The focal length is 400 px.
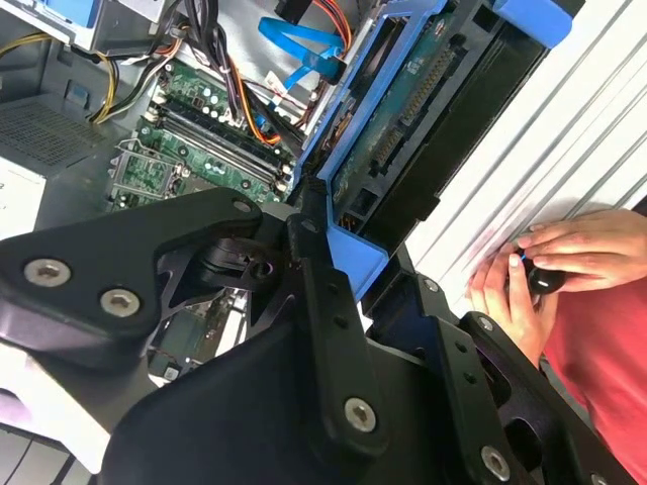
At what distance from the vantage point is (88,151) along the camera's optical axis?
36.3cm

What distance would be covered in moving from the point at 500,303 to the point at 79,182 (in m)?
0.470

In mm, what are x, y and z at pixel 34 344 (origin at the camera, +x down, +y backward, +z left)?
(16, -62, 45)

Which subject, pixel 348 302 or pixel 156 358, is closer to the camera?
pixel 348 302

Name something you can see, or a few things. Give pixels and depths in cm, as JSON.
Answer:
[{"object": "disk", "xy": [425, 112], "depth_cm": 11.5}]

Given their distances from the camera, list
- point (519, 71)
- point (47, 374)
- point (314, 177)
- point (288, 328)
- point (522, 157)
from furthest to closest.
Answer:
point (522, 157) → point (314, 177) → point (519, 71) → point (288, 328) → point (47, 374)

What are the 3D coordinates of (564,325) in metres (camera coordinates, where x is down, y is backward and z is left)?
(0.141, -0.657, -0.402)

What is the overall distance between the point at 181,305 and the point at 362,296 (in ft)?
0.179

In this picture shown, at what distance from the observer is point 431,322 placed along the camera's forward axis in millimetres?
100

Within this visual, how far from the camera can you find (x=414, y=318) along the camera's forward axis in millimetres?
110

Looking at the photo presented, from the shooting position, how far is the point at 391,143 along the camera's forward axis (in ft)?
0.403

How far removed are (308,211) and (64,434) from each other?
0.082 meters

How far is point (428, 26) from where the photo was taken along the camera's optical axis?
4.90 inches

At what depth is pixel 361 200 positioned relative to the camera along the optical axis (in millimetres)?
128

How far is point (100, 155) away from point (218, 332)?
0.234m

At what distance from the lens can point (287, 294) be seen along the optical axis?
0.314 feet

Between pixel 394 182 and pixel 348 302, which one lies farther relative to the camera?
pixel 394 182

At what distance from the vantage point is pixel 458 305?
54.5 cm
